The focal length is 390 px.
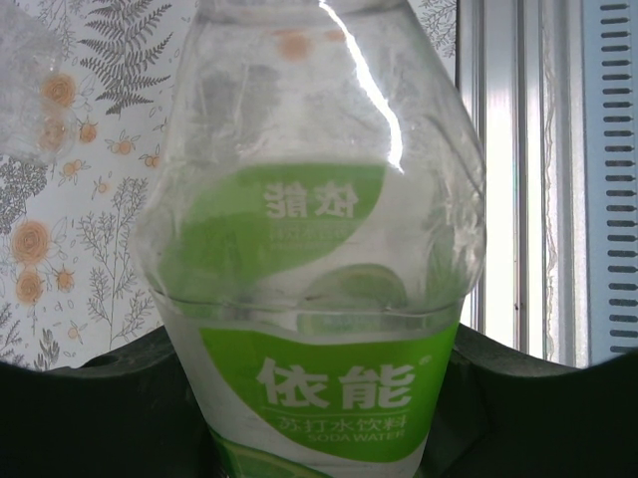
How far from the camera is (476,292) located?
0.289 m

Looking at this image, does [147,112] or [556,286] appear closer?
[556,286]

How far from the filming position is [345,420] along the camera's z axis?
70 millimetres

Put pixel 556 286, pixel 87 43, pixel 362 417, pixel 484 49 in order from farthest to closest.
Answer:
pixel 87 43
pixel 484 49
pixel 556 286
pixel 362 417

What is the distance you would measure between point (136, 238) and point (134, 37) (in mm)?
196

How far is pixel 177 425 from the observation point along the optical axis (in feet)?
0.234

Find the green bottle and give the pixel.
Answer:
(319,299)

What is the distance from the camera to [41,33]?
1.280 feet

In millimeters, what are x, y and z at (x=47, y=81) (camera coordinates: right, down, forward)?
(-265, -157, 382)

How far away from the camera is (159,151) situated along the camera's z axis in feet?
1.145

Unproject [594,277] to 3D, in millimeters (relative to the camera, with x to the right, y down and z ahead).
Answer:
(200, 27, 276)

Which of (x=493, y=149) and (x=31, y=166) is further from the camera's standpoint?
(x=31, y=166)

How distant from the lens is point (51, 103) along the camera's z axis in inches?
14.87

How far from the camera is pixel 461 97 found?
0.307 meters

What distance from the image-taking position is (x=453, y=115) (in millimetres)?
304

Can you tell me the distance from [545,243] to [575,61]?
0.469ft

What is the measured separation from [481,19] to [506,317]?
0.777 ft

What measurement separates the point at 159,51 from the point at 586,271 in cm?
40.3
